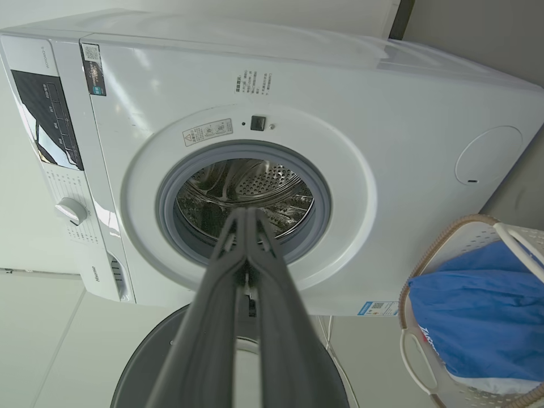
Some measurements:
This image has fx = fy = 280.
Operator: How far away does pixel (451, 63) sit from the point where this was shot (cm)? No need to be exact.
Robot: 52 cm
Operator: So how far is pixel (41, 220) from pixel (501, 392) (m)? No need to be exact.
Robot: 1.61 m
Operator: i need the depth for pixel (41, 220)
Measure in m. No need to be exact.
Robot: 1.18 m
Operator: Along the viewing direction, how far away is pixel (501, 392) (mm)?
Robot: 453 mm
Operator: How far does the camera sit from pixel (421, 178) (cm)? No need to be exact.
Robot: 51 cm
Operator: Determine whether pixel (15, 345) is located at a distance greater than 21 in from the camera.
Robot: yep
